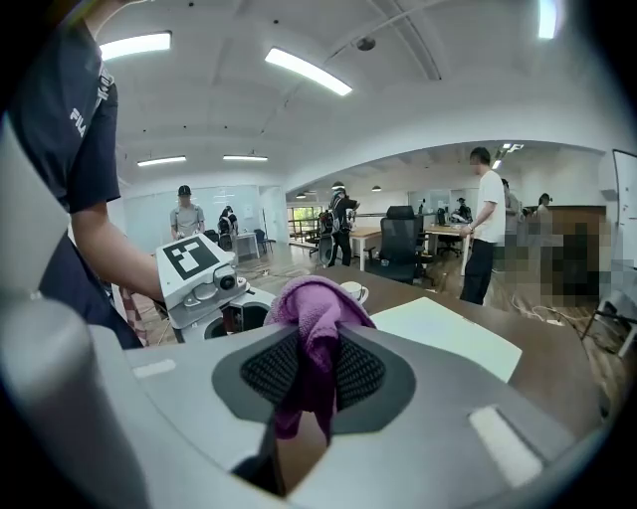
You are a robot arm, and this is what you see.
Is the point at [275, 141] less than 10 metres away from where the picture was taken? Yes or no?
yes
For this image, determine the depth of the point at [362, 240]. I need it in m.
about 2.236 metres
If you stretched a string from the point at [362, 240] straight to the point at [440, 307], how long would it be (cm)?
about 193.6 centimetres
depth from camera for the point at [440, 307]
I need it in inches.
about 13.8 inches
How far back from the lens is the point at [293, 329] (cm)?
about 8.7 centimetres
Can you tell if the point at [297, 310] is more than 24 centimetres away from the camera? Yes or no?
no
